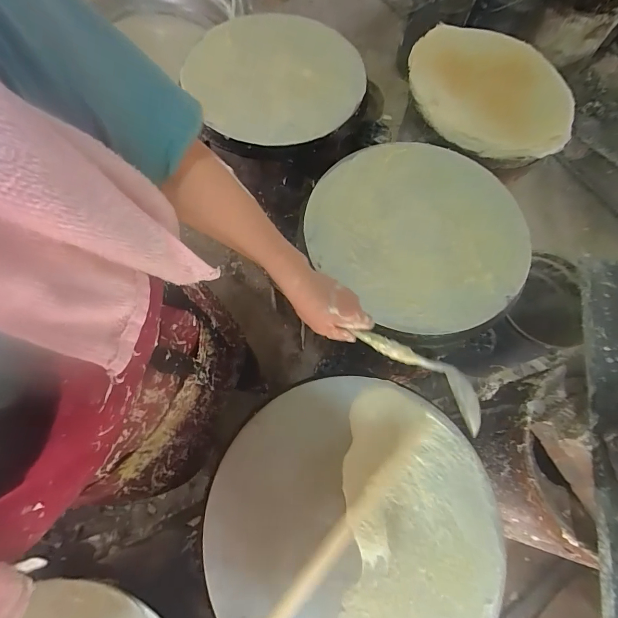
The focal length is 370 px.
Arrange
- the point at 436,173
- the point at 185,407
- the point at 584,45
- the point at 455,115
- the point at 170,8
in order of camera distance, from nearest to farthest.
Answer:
the point at 185,407 → the point at 436,173 → the point at 455,115 → the point at 170,8 → the point at 584,45

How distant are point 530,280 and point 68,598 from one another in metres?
1.397

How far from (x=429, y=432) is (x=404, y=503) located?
0.102m

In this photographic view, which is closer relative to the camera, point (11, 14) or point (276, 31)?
point (11, 14)

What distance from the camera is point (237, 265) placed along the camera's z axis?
4.969 feet

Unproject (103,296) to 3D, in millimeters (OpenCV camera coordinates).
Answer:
(-128, -8, 229)

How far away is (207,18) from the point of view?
47.43 inches

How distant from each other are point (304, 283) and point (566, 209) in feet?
6.382

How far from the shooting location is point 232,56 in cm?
83.2

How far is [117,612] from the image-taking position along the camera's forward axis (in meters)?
0.451

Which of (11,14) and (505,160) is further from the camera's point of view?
(505,160)

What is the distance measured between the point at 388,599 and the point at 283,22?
1117 millimetres

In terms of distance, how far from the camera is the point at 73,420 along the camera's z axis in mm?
214

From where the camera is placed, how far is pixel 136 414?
16.59 inches

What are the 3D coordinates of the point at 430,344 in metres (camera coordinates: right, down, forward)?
(0.201, 0.058, 0.608)

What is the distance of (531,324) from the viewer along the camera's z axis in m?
1.238

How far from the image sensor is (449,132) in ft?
2.607

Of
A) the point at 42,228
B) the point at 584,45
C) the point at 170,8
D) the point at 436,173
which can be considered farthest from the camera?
the point at 584,45

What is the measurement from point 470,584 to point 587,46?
252.4 centimetres

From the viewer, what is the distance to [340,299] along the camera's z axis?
0.452 meters

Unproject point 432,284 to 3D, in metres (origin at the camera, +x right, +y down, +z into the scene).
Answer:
(0.206, -0.040, 0.614)

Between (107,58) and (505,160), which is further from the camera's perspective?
(505,160)

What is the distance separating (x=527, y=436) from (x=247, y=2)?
1.295 m
